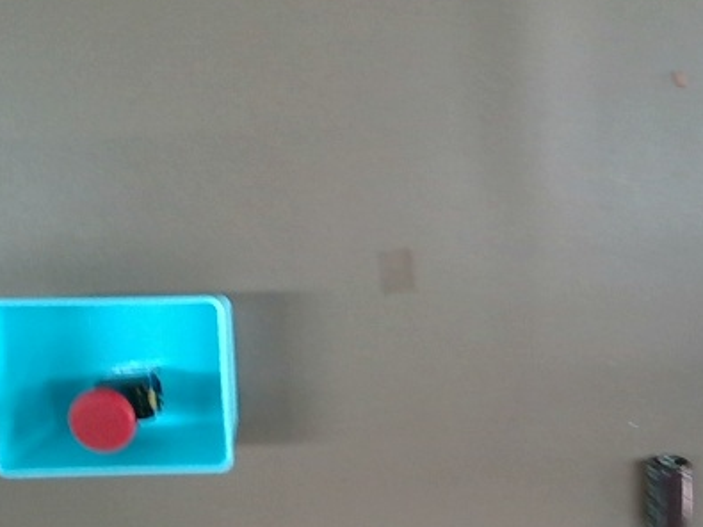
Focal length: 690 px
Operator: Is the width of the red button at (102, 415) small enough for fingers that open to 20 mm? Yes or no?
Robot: No.
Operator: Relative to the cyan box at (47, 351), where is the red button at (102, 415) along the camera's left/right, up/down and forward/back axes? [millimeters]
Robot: Right: 66 mm / down: 38 mm / back: 66 mm.
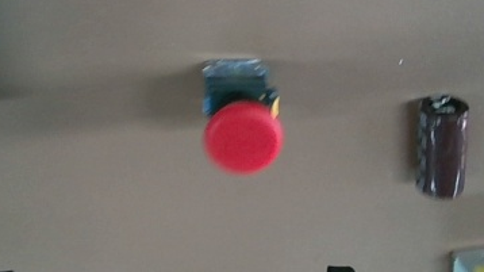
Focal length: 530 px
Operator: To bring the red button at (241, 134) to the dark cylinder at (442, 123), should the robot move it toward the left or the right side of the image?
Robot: Right.
